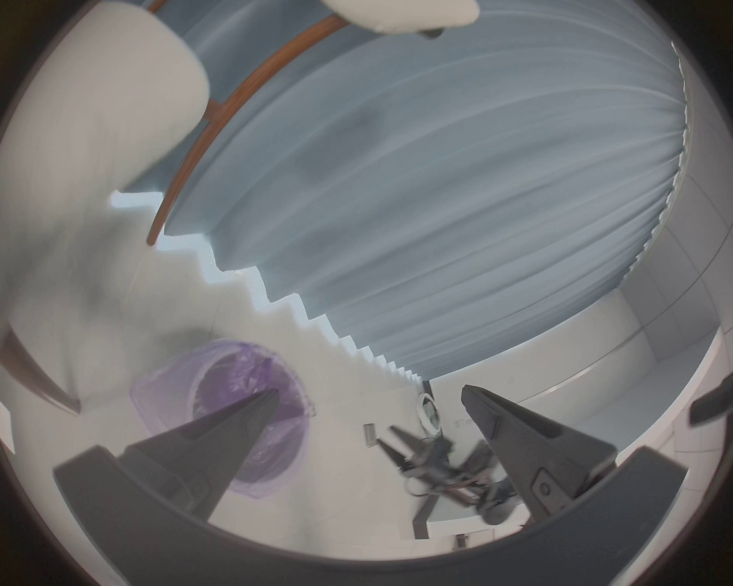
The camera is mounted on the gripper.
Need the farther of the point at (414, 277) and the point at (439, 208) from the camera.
the point at (414, 277)
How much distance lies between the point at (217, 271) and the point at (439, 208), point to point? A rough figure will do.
71 cm
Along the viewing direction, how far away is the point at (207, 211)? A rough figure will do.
39 cm
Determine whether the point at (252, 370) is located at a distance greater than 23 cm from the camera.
yes
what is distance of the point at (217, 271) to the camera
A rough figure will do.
55 cm
